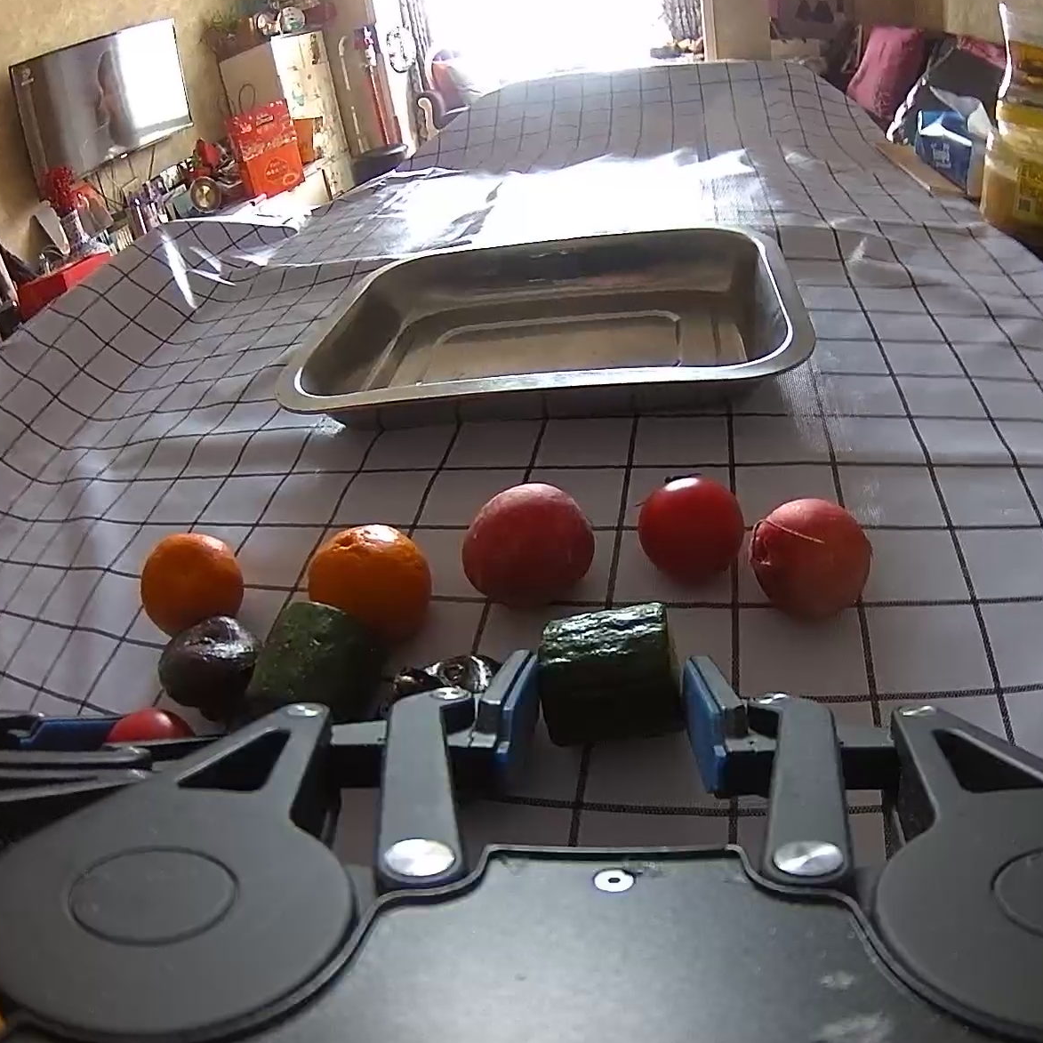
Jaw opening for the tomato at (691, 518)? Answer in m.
0.033 m
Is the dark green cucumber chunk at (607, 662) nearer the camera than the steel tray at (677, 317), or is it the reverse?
The dark green cucumber chunk
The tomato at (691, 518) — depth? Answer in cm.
20.3 cm
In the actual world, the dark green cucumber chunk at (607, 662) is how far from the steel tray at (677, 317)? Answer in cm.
24.5 cm
